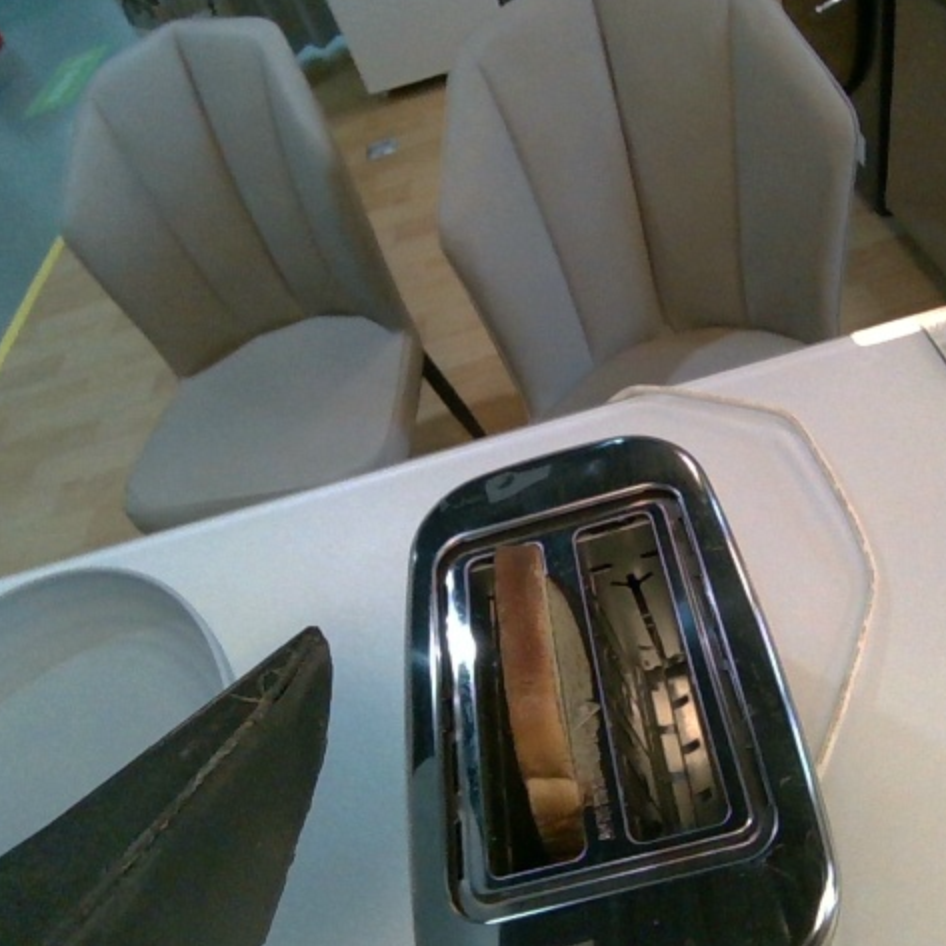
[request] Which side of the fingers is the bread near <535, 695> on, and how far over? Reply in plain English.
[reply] Lining my fingers up with the bread near <535, 695> takes a sideways move of 30 mm to the left.
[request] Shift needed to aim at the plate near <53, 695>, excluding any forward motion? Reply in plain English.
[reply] Aiming the tool tip at the plate near <53, 695> without moving forward requires 224 mm to the left and 161 mm down.
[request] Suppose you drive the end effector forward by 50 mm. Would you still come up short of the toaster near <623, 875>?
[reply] Yes
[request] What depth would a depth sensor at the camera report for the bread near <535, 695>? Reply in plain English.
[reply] The bread near <535, 695> appears at a camera distance of 299 mm.
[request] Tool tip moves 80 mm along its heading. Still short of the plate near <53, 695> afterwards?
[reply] Yes
